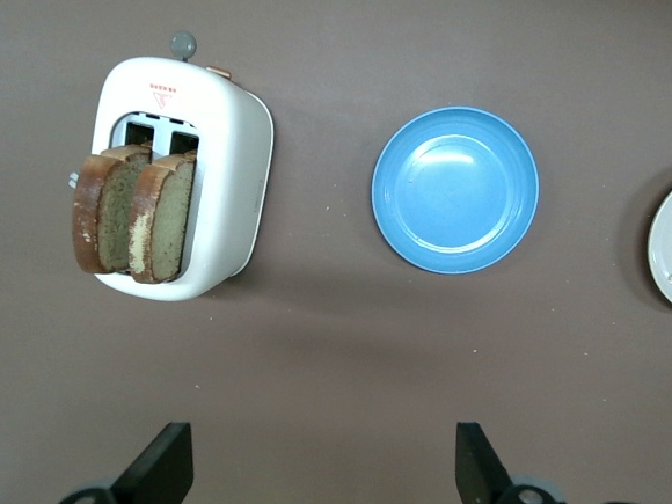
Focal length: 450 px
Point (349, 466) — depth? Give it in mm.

approx. 626 millimetres

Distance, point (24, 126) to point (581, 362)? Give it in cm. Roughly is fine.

approx. 78 centimetres

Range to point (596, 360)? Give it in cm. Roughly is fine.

approx. 58 centimetres

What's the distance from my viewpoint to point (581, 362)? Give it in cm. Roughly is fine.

approx. 58 centimetres

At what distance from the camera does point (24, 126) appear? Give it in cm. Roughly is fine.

approx. 58 centimetres

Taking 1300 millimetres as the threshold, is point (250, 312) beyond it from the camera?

no

